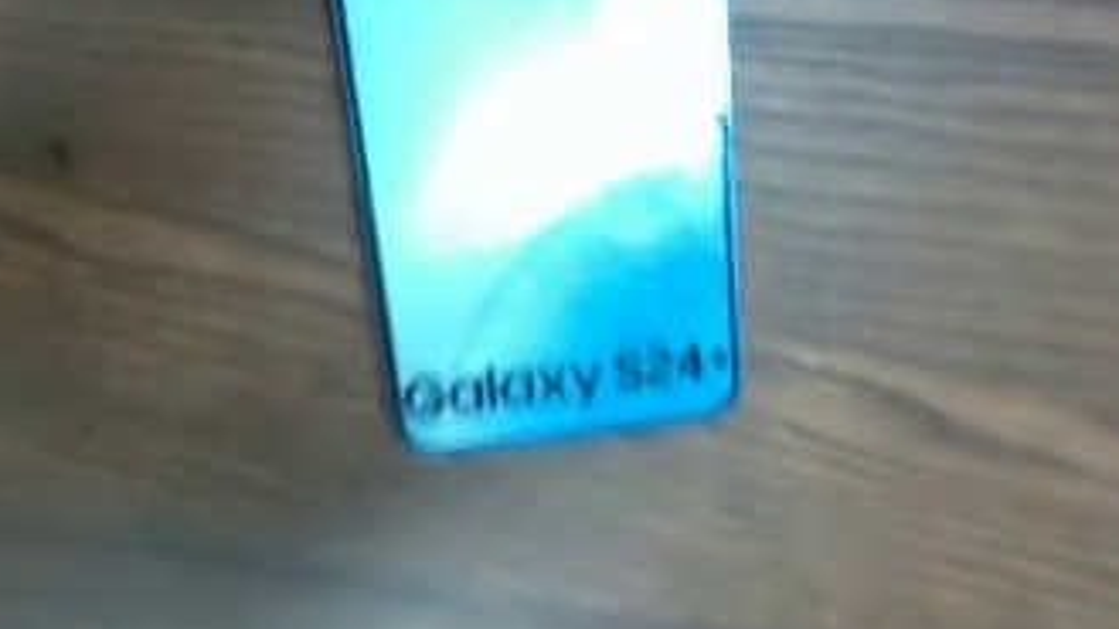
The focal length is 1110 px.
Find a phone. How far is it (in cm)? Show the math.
Position in the image: (542, 164)
Edge pixels: (352, 155), (733, 135)
Size in the image = √((733 − 352)² + (155 − 135)²) = 382 px
True size ≈ 7.6 cm
Distance from the camera = focal length × true size ÷ size in the image = 1110 × 7.6 ÷ 382 = 22.1 cm
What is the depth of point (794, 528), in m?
0.26
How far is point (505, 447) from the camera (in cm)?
24.8
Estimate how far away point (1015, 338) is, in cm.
24.8
